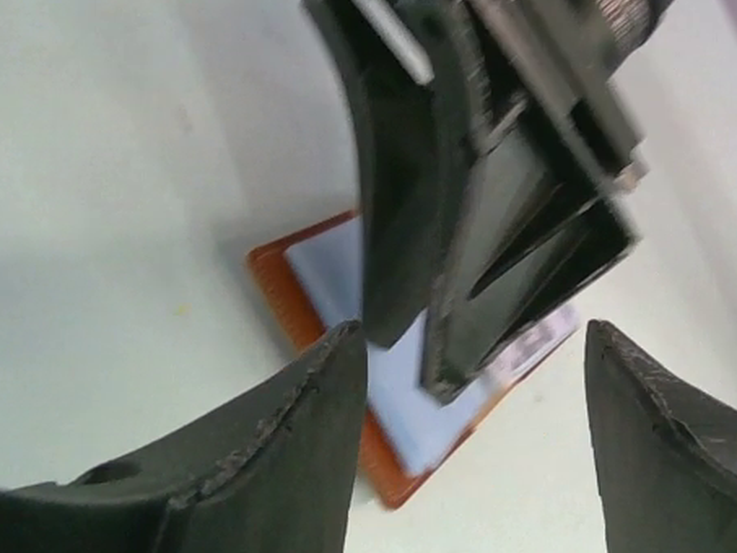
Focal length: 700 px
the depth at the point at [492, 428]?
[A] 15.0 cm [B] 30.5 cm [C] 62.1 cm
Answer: B
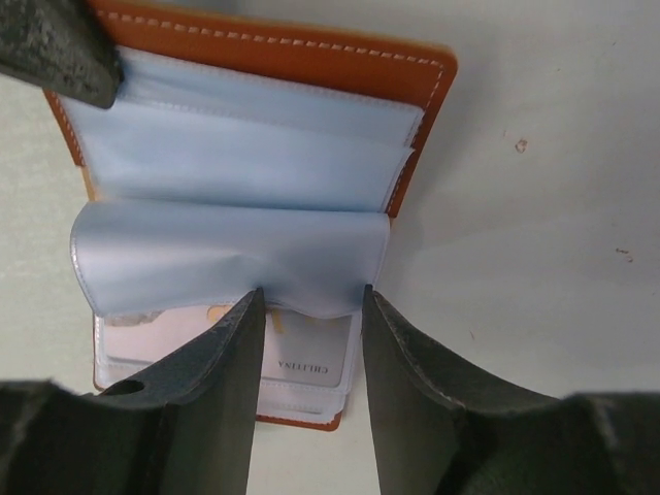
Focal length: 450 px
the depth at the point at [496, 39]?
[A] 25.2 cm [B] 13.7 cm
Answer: B
